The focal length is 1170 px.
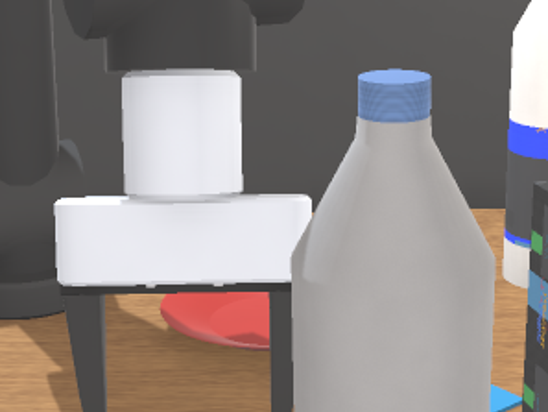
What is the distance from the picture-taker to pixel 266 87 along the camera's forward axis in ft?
4.299

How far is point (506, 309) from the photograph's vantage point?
1045 millimetres

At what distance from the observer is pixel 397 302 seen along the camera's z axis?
46.3cm

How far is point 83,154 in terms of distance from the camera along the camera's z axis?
1.336 meters

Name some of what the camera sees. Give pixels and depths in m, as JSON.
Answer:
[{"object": "bottle", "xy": [392, 411], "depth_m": 0.477}]

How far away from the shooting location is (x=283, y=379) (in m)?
0.598

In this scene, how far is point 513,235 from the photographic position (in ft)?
3.582

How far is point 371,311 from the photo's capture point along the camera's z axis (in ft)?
1.529

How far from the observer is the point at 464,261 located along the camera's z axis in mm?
473
